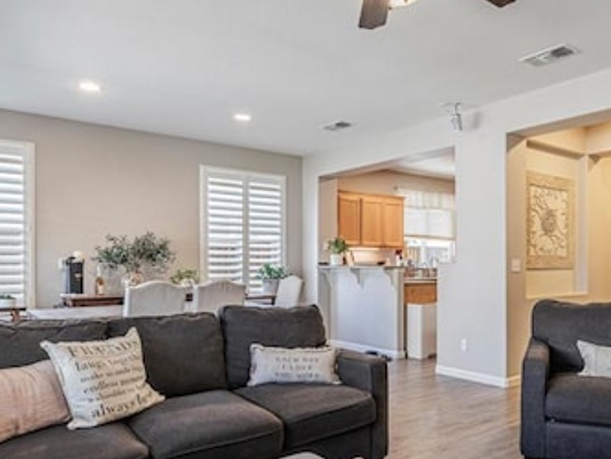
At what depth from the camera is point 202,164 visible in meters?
7.11

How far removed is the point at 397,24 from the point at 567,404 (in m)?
2.55

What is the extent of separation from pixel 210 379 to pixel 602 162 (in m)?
5.06

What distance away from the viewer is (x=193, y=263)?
695 centimetres

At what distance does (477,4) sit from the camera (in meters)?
3.05

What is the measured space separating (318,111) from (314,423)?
3551 millimetres

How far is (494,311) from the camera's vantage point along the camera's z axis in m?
4.78

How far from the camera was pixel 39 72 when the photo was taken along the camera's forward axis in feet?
15.7

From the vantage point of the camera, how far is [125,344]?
2871mm

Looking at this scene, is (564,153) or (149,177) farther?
(149,177)

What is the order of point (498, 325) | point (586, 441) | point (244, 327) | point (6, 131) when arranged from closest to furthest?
point (586, 441), point (244, 327), point (498, 325), point (6, 131)

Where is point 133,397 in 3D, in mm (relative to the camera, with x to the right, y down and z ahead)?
(-801, 814, 2716)

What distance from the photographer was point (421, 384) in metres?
5.01

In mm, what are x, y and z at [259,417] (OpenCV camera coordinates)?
(-206, 912, 2611)

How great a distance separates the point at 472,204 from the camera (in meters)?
5.10

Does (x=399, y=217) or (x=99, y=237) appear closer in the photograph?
(x=99, y=237)

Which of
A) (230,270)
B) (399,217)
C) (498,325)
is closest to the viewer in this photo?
(498,325)

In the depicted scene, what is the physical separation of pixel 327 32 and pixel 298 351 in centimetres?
209

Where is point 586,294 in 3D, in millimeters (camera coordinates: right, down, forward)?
(3167, 732, 5531)

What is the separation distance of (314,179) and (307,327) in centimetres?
441

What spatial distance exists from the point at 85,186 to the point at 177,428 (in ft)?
14.7

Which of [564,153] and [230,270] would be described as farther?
[230,270]

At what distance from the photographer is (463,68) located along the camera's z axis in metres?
4.11
